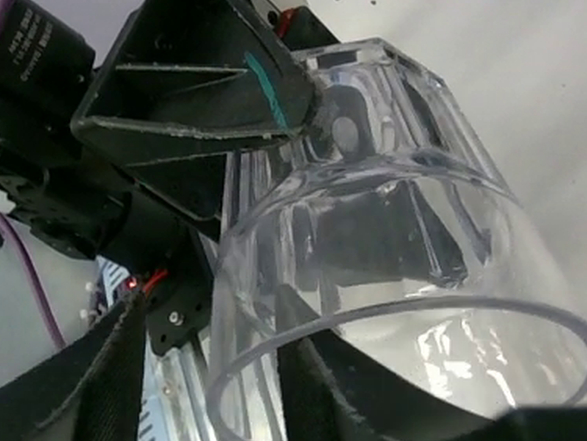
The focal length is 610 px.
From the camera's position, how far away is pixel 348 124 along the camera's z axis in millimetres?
147

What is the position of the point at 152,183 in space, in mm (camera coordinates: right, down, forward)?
(-47, -12, 202)

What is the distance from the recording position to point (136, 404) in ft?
0.408

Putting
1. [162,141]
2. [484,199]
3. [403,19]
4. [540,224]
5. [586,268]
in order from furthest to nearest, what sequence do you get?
1. [403,19]
2. [540,224]
3. [586,268]
4. [162,141]
5. [484,199]

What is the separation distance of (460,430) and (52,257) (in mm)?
660

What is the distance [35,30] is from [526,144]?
0.269 m

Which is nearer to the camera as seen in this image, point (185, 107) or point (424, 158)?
point (424, 158)

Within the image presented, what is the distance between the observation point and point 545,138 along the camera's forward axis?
1.171 ft

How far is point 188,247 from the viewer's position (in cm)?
49.1

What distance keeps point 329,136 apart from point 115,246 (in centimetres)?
35.0

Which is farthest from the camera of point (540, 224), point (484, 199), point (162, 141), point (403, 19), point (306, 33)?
point (403, 19)

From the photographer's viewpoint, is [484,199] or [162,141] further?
[162,141]

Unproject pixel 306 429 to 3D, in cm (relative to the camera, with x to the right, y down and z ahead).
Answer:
(0.2, 3.3, 9.7)

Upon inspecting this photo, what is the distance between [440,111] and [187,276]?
34.9 cm

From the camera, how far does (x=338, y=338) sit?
11.1 cm

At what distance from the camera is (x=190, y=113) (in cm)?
16.8

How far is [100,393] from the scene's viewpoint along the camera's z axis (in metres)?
0.085

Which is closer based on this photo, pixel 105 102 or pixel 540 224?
pixel 105 102

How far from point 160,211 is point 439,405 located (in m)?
0.424

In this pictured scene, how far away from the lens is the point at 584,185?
33.2 centimetres

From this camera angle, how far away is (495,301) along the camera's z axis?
0.375 feet

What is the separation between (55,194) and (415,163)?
0.288m

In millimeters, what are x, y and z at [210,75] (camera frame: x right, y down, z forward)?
(-23, -40, 168)
